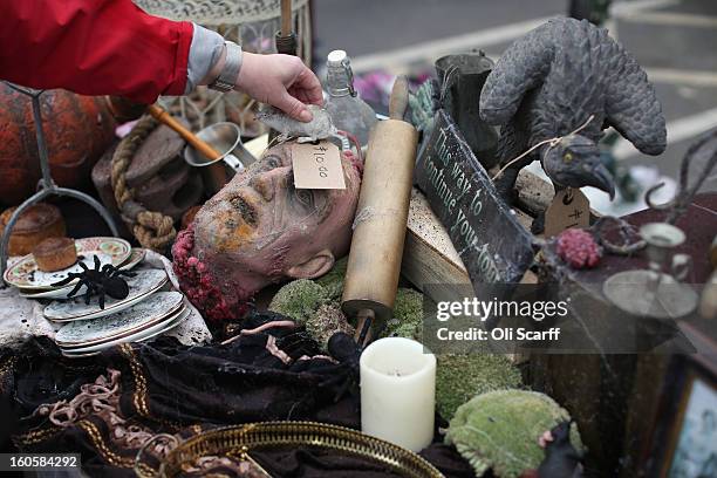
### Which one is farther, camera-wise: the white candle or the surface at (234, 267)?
The surface at (234, 267).

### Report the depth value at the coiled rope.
Around 7 feet.

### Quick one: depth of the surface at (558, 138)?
Approximately 5 feet.

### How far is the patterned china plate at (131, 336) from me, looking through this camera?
Roughly 6 feet.

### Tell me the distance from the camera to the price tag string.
Roughly 5 feet.

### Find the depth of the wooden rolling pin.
6 feet or so.

